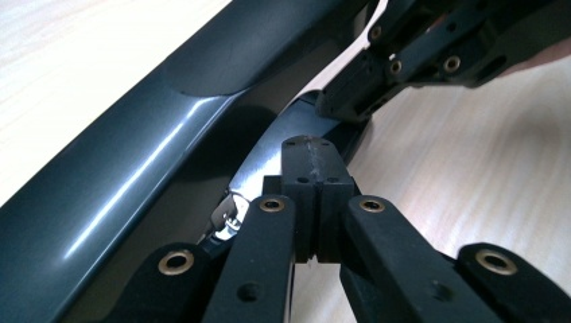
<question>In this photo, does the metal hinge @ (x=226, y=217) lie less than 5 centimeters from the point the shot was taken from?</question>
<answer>No</answer>
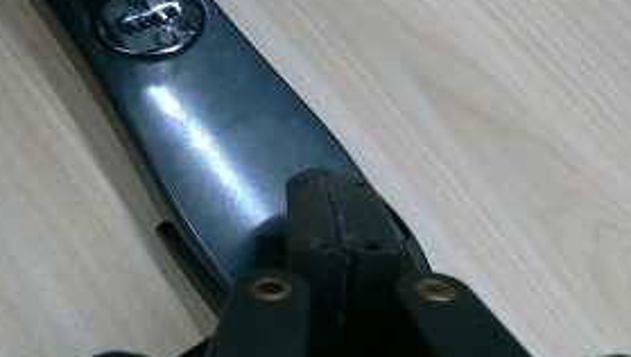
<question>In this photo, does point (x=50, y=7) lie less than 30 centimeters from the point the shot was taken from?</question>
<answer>Yes</answer>
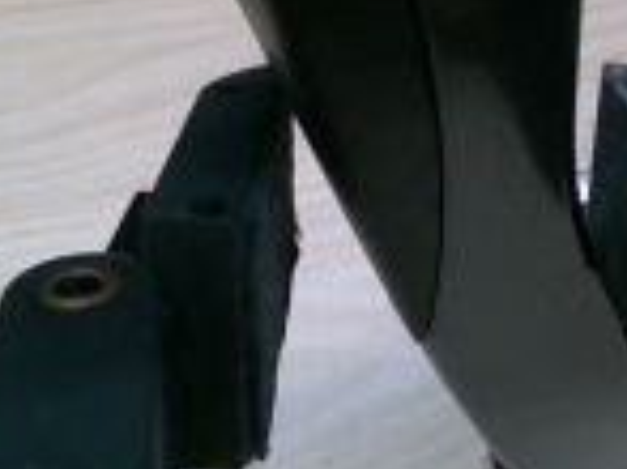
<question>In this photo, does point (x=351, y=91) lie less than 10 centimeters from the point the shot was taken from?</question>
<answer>Yes</answer>
